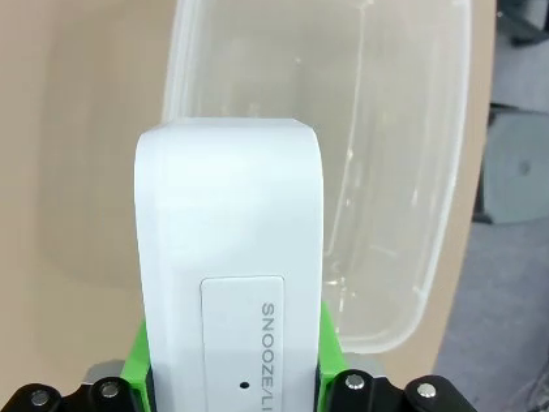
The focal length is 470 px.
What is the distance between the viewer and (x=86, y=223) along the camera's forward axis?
1.290 feet

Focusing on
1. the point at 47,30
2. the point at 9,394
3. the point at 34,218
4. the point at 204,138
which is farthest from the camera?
the point at 9,394

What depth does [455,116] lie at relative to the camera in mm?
337

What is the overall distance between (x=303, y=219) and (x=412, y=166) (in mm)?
300

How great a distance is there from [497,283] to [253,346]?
170.0cm

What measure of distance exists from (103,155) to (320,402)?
32.5 cm

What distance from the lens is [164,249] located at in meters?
0.106

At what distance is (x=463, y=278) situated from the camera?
1545mm

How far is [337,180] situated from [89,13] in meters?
0.263

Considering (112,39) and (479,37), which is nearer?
(112,39)

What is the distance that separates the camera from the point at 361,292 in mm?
420

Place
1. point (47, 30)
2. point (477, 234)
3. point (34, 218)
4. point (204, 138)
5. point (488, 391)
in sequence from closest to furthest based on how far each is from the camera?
point (204, 138)
point (47, 30)
point (34, 218)
point (477, 234)
point (488, 391)

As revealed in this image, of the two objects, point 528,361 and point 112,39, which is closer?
point 112,39

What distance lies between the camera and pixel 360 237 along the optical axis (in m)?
0.436

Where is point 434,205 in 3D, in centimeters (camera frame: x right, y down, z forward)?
(12.5, 0.0, 35.6)

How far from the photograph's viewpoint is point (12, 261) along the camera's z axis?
38.5cm

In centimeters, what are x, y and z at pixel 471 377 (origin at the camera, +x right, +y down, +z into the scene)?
(77.2, 66.0, 166.1)

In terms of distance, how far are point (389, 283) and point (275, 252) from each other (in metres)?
0.305

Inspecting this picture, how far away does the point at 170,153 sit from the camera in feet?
0.339

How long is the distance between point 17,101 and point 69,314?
7.90 inches

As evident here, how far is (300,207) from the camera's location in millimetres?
108

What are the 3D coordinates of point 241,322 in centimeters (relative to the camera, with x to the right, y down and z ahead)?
(-0.8, 2.8, 11.2)

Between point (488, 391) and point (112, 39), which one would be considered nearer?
point (112, 39)
